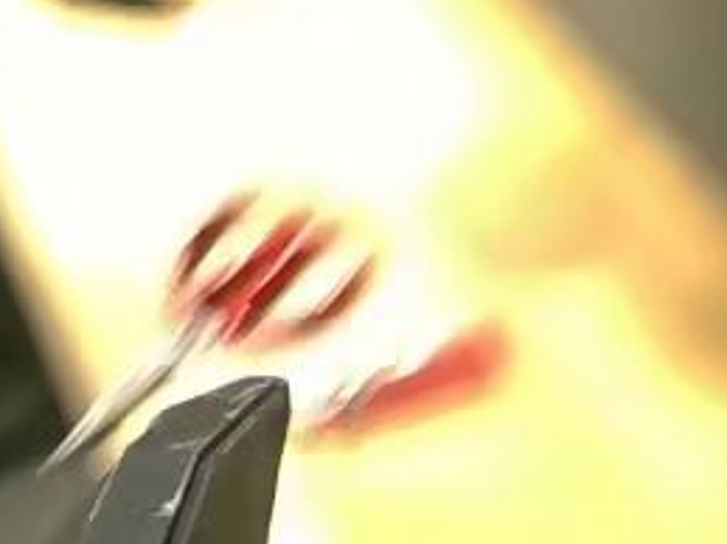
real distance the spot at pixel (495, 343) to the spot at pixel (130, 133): 236mm.
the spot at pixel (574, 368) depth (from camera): 463mm.
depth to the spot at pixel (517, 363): 469mm.
